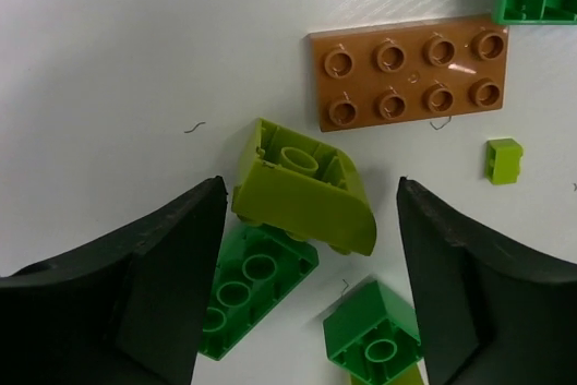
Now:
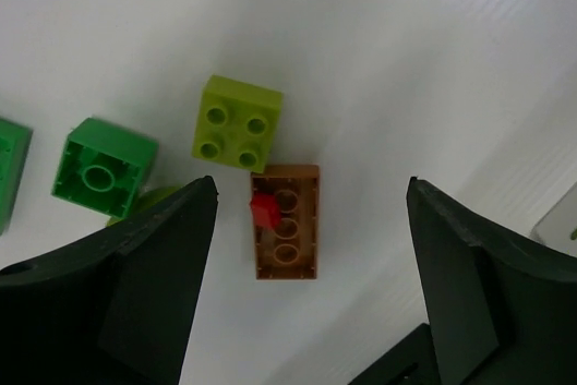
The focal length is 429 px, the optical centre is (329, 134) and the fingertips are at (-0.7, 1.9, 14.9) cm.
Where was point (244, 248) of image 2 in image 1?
out of view
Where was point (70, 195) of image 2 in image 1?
[345, 363]
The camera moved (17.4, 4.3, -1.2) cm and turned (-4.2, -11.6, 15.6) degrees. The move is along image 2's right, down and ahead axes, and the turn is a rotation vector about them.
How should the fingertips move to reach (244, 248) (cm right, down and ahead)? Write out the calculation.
Match in image 1: out of view, so can't triangulate
Estimated depth ≈ 22.6 cm
Right of the camera = (x - centre x) * depth / focal length = (244 - 329) * 22.6 / 429 = -4.5 cm
Down from the camera = (y - centre y) * depth / focal length = (248 - 134) * 22.6 / 429 = 6.0 cm
From the fingertips = (right, down, depth) - fingertips = (-4.5, 6.0, 22.6) - (-0.7, 1.9, 14.9) = (-3.8, 4.1, 7.7) cm
Would the fingertips close on that exact spot? no
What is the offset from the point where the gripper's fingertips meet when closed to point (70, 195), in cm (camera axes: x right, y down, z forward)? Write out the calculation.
Match in image 1: (345, 363)
Lens distortion: small
Corrected for the turn = (345, 363) rotated by (4.2, 11.6, -15.6) degrees = (489, 309)
Parallax in x = 489 - 70 = 419 px
Pixels from centre = 489 - 329 = 160 px
Depth = (focal length * move right - pixels from centre * move ahead) / parallax = (429 * 17.4 - 160 * (-1.2)) / 419 = (7464.6 - (-192)) / 419 = 7656.6 / 419 = 18.3 cm
Right of the camera ≈ -11.2 cm
Down from the camera ≈ 2.6 cm
From the fingertips = (right, down, depth) - fingertips = (-11.2, 2.6, 18.3) - (-0.7, 1.9, 14.9) = (-10.5, 0.7, 3.4) cm
Would the fingertips close on that exact spot? no
